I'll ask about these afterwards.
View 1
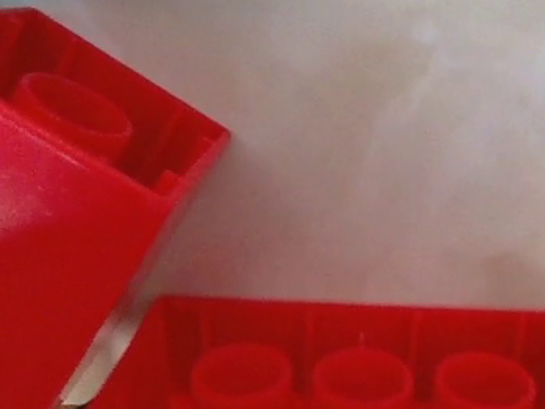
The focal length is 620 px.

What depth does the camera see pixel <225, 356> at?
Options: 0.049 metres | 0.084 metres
0.084 metres

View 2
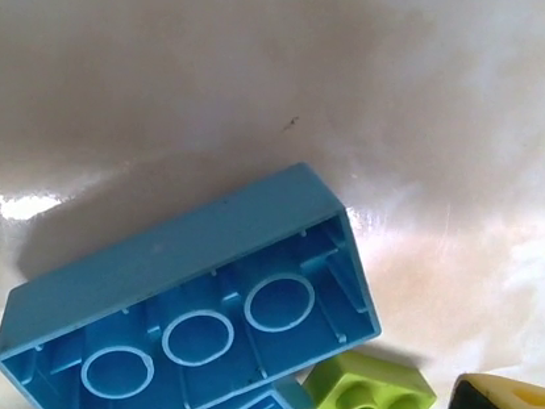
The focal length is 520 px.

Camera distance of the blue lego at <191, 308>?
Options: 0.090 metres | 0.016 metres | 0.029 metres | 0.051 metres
0.090 metres

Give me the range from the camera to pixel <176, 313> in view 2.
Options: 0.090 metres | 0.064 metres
0.090 metres

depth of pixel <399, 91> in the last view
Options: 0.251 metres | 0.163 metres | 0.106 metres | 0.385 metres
0.106 metres

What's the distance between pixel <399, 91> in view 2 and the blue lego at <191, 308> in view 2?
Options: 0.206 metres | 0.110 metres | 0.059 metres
0.059 metres

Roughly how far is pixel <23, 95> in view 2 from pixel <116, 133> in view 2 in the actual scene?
0.017 metres

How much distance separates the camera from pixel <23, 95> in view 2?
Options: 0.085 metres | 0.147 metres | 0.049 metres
0.085 metres

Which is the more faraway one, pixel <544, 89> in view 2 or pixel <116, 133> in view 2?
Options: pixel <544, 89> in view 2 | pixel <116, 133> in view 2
pixel <544, 89> in view 2

